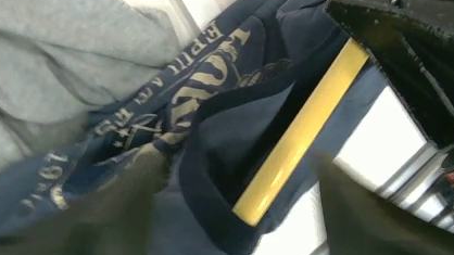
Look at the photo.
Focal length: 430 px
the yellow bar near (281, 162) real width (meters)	0.012
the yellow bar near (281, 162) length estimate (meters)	0.092
